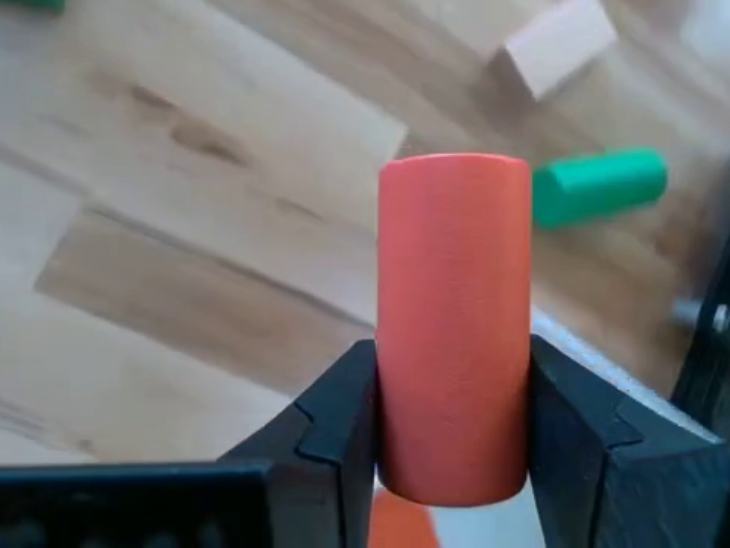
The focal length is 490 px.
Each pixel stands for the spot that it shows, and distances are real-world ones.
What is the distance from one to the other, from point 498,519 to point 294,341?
5.28 inches

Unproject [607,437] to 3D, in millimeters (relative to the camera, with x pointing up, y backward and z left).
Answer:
(-21, -63, -32)

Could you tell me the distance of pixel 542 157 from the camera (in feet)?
0.826

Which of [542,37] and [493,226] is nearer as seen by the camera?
[493,226]

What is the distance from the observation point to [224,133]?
8.38 inches

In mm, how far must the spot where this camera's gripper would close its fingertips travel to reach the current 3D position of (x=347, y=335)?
122

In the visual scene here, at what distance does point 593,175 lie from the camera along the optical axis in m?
0.230

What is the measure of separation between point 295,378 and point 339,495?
160 millimetres

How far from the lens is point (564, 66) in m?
0.239

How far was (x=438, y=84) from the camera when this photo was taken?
9.33 inches

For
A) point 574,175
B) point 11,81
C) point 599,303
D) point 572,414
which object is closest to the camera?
point 572,414

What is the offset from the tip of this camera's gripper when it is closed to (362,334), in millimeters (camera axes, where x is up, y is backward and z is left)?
(-9, -121, 18)

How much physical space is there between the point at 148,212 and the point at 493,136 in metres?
0.163

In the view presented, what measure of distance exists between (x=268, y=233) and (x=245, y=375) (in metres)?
0.062

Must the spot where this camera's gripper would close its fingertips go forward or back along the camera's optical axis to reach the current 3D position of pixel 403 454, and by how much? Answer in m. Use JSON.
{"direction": "back", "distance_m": 0.024}

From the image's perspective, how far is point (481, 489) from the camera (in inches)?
3.19

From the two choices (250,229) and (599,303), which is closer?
(250,229)

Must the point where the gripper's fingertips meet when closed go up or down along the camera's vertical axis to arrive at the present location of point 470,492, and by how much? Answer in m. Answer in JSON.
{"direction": "down", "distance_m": 0.017}

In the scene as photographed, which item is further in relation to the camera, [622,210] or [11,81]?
[622,210]

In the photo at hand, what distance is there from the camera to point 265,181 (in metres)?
0.218

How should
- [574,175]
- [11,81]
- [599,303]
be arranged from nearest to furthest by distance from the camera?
1. [11,81]
2. [574,175]
3. [599,303]

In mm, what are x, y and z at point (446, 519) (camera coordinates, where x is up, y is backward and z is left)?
(-117, -233, -39)

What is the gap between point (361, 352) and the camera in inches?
3.92

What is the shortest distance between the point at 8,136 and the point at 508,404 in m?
0.207

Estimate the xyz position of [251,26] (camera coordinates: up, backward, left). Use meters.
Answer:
(0.106, -0.215, 0.048)

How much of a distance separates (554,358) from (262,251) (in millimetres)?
152

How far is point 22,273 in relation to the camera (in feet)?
0.641
